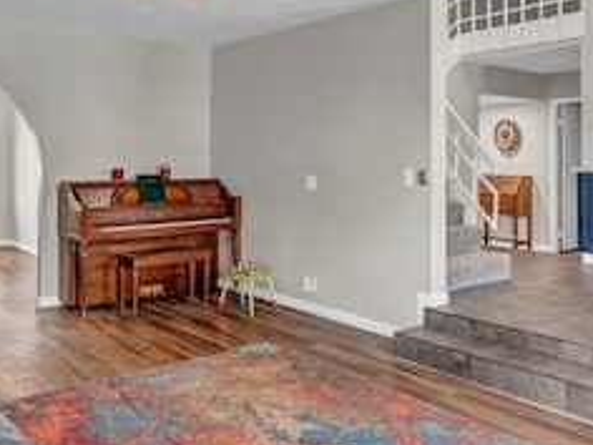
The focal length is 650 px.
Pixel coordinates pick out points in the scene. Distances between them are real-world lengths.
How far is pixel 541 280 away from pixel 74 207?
403 cm

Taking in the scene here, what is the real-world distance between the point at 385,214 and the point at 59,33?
3256 mm

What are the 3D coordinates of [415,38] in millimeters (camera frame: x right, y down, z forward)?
(841, -1297, 4399)

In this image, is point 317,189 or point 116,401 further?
point 317,189

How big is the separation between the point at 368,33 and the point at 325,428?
2.87 m

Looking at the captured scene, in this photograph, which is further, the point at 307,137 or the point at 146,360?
the point at 307,137

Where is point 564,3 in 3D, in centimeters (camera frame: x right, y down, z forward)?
(288, -236, 664)

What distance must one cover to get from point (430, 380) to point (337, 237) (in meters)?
1.58

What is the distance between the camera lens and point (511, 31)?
6.91 metres

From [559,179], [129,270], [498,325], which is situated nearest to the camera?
[498,325]

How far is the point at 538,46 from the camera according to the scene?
6829mm

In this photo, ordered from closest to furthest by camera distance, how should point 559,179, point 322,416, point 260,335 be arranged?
point 322,416, point 260,335, point 559,179

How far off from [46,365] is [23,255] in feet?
16.3

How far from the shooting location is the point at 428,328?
4504mm

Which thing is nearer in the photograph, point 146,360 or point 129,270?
point 146,360

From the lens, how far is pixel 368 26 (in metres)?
4.75

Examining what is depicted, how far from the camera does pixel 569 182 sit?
8.03 metres

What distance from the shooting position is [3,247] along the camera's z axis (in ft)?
30.7

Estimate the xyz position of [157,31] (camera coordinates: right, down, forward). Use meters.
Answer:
(-1.22, -1.71, 5.62)

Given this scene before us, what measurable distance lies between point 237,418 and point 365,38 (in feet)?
9.41

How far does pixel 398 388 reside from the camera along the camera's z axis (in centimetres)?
377

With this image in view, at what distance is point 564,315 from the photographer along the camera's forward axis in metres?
4.35

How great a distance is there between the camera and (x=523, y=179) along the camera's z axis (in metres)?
8.15
